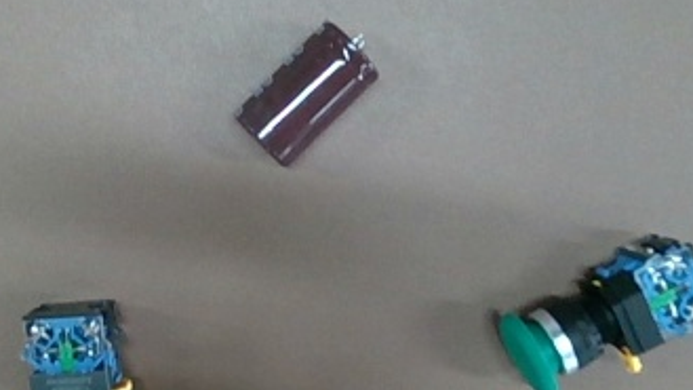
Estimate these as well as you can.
To fit around the dark maroon ribbed cylinder, the fingers should spread 2.8 centimeters.
The depth of the dark maroon ribbed cylinder is 30.5 centimeters.
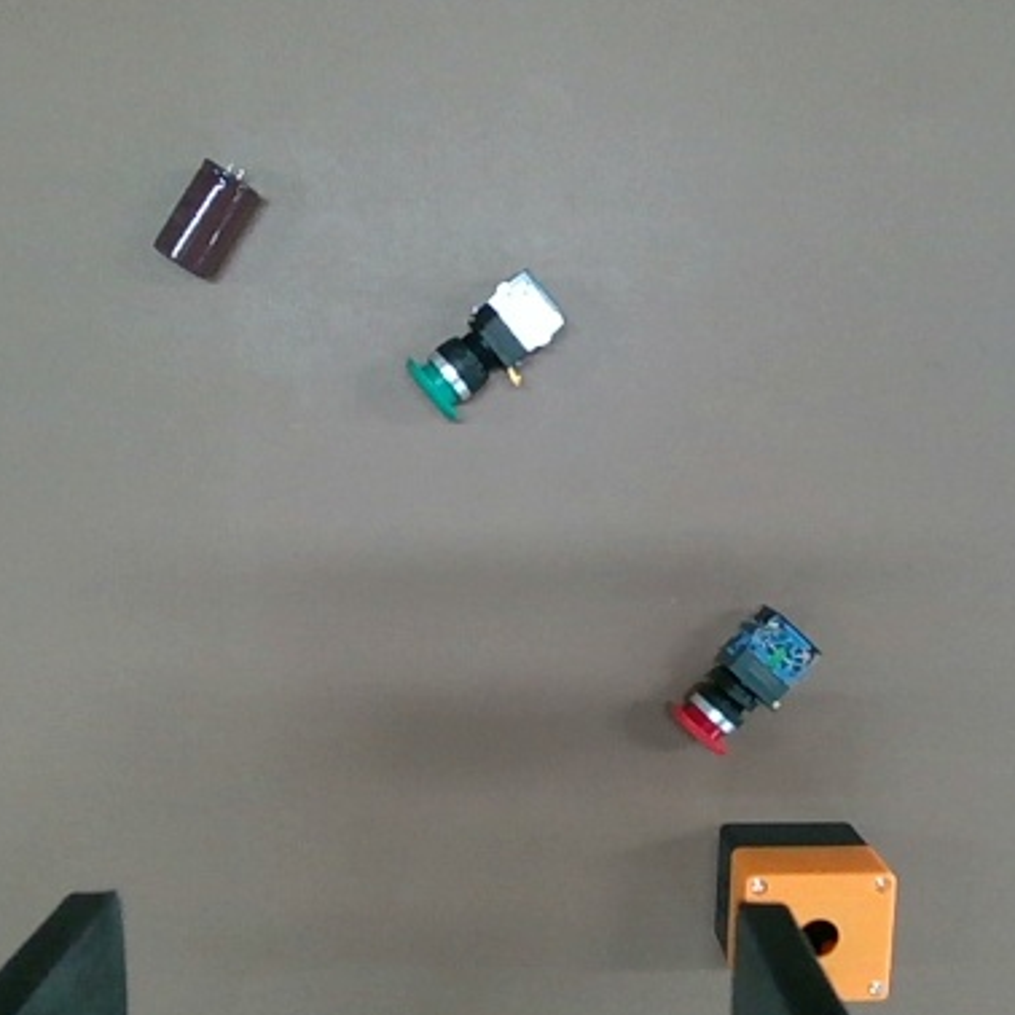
The depth of the dark maroon ribbed cylinder is 50.6 centimeters.
